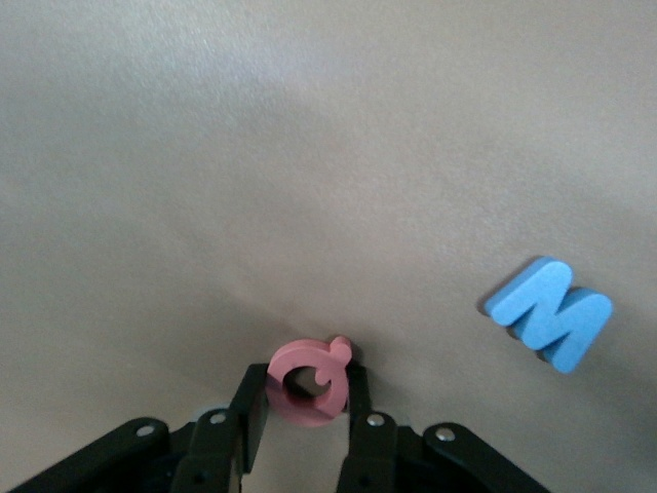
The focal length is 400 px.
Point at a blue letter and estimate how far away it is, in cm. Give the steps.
Location: (555, 320)
Opposite edges: (513, 279), (592, 340)
Span in pixels = sqrt((592 - 513)^2 + (340 - 279)^2) = 100 px
Actual span ≈ 3.6 cm
Depth = focal length * actual span / span in pixels = 400 * 3.6 / 100 = 14.4 cm
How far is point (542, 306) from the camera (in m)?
0.140
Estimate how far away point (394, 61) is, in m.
0.135
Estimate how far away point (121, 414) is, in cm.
16.1
